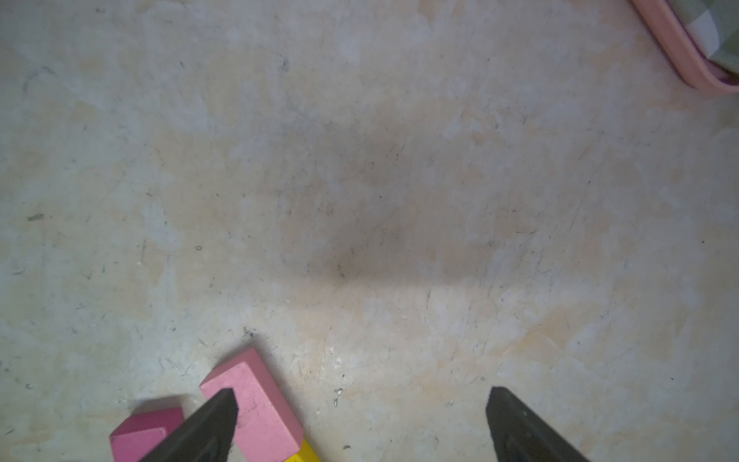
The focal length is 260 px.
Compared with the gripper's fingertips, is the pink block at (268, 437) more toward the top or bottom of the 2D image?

Bottom

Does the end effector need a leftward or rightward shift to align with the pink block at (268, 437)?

Left

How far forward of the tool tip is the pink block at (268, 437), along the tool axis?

1.9 centimeters

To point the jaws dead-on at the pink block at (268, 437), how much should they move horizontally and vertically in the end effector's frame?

Left by 5.4 centimeters / down by 6.5 centimeters

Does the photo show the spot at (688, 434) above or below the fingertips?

Below

